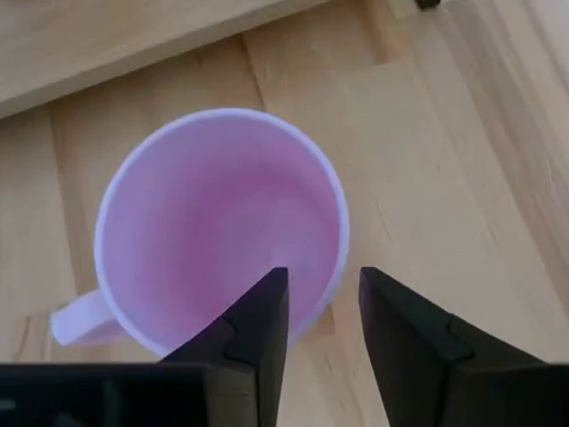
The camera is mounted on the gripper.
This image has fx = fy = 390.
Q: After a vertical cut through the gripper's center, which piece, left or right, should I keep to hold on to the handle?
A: left
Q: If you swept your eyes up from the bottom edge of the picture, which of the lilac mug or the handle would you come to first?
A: the handle
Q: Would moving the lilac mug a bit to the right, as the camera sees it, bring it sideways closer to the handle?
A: no
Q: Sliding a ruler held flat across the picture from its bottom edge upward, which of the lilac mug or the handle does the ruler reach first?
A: the handle
